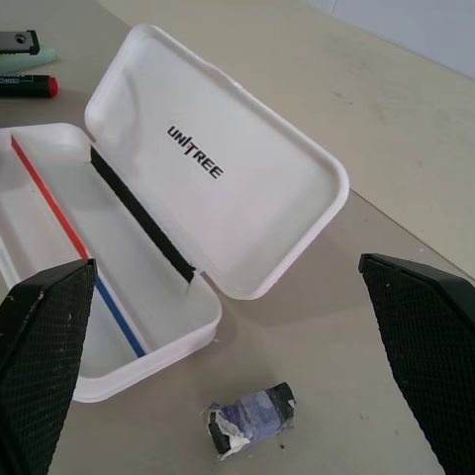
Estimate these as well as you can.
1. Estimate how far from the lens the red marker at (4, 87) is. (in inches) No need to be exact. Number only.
13
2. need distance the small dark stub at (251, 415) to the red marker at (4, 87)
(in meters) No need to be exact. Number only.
0.33
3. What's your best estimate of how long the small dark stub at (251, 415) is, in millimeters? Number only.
43
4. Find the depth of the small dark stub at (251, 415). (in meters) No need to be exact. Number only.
0.18
